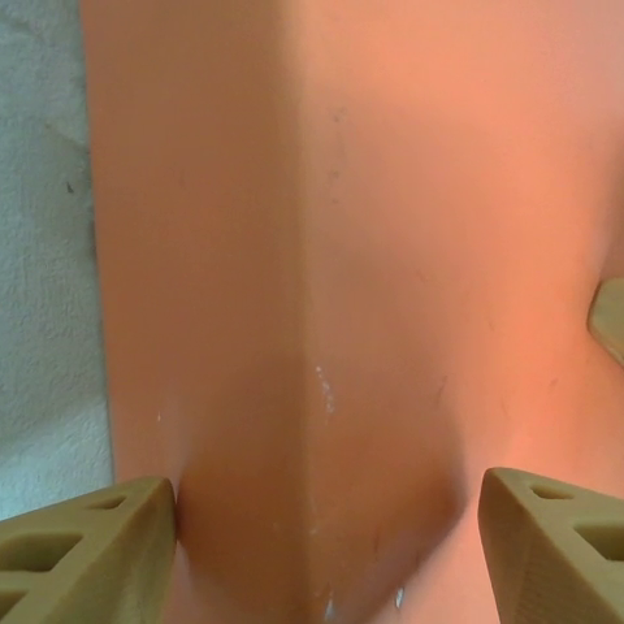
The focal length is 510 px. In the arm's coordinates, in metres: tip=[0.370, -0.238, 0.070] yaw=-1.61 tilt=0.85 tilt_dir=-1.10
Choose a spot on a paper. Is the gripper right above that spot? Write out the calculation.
Paper: pixel (364, 260)
Where the gripper would land: (324, 493)
Error right in the picture ≈ -0.005 m (as if seen from straight overhead; perspective puts the point's pixel right of the landing spot)
Error up in the picture ≈ 0.043 m
Picture right, in the arm's axes = (cos(yaw), sin(yaw)) = (cos(-1.61), sin(-1.61)) = (-0.039, -0.999)
Picture up, in the arm's axes = (-sin(yaw), cos(yaw)) = (0.999, -0.039)
Move = error right × picture right + error up × picture up = -0.005 × (-0.039, -0.999) + 0.043 × (0.999, -0.039) = (0.043, 0.003) m
Goal = tip + move = (0.370, -0.238) + (0.043, 0.003) = (0.413, -0.235) m
Distance to move = √(0.043² + 0.003²) = 0.043 m
Lined up (within 0.02 m)? 0.043 ≥ 0.02, so no
